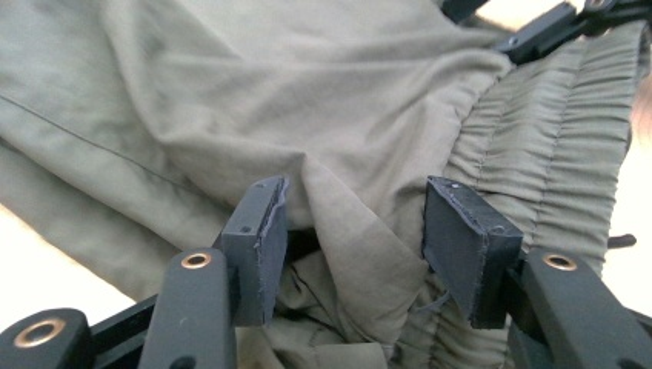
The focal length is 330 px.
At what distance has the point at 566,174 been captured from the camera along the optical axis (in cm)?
10.2

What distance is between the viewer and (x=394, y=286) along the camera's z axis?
107 mm

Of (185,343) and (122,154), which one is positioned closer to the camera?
(185,343)

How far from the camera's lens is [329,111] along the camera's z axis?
184mm

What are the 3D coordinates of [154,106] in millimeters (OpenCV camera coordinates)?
(-86, -39, 167)

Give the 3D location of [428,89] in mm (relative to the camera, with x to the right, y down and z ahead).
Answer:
(59, -55, 192)

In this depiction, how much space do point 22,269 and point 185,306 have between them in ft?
0.35

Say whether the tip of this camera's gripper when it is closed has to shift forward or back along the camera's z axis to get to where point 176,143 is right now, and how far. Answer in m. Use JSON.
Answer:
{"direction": "forward", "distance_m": 0.036}

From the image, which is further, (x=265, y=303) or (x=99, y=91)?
(x=99, y=91)

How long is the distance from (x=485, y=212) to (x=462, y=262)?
0.01 meters

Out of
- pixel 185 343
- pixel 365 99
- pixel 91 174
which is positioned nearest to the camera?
pixel 185 343

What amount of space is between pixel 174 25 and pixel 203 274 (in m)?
0.17

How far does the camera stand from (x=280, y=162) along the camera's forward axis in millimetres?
152

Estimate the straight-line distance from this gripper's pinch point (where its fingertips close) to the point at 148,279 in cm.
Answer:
8.9

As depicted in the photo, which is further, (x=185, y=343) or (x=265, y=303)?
(x=265, y=303)

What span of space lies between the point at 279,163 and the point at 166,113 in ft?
0.22

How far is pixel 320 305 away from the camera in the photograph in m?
0.13

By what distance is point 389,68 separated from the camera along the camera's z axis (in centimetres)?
19.8

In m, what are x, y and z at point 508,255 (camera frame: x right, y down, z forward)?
(0.039, 0.015, 0.071)

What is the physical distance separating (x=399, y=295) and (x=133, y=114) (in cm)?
15.9

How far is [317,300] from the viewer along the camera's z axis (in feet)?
0.42

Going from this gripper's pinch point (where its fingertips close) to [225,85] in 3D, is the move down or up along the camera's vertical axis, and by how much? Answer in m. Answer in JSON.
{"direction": "up", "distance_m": 0.061}

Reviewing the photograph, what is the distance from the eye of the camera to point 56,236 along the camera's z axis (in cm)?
13.7

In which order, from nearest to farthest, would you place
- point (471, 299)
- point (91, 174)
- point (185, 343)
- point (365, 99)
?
point (185, 343), point (471, 299), point (91, 174), point (365, 99)

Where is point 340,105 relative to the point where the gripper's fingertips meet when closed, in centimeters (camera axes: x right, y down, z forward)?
(-0.2, -5.2, 7.3)

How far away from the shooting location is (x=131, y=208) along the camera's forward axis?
0.15 m

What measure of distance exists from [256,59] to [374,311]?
0.15m
